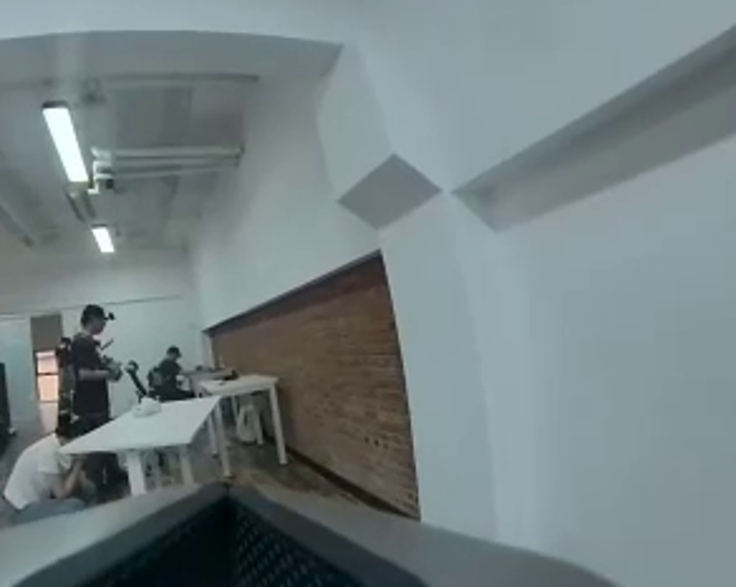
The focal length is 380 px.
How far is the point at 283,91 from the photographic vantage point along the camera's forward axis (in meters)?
2.289

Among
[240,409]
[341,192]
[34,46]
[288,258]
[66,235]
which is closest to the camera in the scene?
[34,46]

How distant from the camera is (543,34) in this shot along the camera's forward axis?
0.871 meters

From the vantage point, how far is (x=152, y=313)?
4795mm

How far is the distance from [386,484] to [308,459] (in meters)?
0.978

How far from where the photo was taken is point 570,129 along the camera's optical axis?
36.61 inches

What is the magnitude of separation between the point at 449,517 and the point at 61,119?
2.978 meters

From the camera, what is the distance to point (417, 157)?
4.021ft

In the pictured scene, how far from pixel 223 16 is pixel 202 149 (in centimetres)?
191.2

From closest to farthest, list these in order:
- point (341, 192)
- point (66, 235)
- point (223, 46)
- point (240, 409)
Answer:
point (223, 46) → point (341, 192) → point (240, 409) → point (66, 235)

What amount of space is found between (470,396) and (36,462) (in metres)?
2.031

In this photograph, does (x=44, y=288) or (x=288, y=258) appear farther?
(x=44, y=288)

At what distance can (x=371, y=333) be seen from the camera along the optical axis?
198.0 cm

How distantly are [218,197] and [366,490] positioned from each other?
10.827ft

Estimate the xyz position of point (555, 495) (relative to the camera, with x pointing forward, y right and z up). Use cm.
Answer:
(117.3, 63.5, -63.0)

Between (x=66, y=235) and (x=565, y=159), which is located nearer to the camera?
(x=565, y=159)

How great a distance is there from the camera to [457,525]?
1.281m

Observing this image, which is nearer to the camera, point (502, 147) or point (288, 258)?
point (502, 147)

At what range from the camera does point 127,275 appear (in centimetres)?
461.9

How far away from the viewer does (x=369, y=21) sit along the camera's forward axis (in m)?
1.318

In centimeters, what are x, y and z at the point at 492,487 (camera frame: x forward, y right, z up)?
(116.7, 41.6, -59.5)

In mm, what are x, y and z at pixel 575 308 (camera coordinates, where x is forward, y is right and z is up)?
(1117, 606, -44)

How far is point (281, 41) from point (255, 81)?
162.4cm
